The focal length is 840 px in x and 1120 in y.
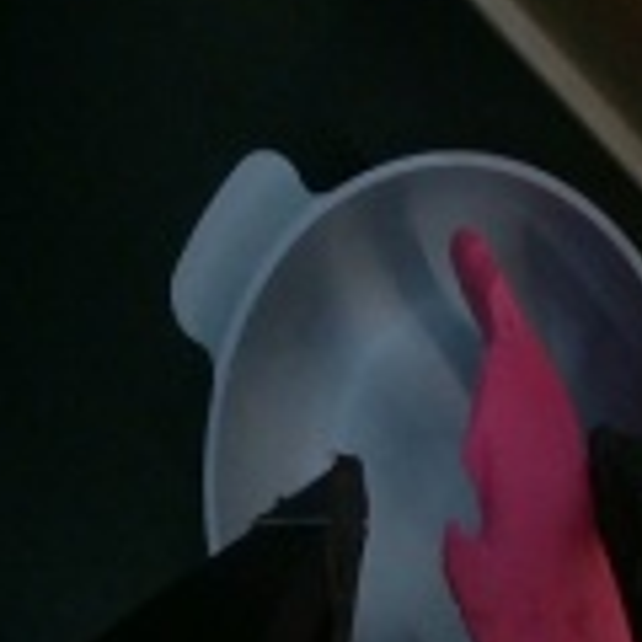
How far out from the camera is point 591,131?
0.252m

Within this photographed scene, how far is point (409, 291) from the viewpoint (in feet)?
0.846

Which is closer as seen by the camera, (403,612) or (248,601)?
(248,601)

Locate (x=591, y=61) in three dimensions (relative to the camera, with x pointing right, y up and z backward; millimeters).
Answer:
(77, 56, -232)

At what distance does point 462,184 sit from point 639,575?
0.134 metres

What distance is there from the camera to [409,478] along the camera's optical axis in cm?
25.9

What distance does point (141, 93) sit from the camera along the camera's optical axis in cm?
28.0

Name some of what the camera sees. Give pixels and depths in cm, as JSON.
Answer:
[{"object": "blue-grey bowl", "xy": [382, 468], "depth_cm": 26.1}]

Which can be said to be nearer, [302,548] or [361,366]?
[302,548]

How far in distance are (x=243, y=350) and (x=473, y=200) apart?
7.3 centimetres

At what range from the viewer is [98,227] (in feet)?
0.923

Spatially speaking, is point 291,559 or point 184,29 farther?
point 184,29

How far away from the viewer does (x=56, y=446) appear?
0.282m

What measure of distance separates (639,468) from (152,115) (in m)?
0.200

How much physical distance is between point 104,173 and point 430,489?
0.128 metres

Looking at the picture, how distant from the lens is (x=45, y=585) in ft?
0.924

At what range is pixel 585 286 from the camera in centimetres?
23.9

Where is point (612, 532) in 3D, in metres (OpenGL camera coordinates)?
(0.047, -0.025, -0.128)
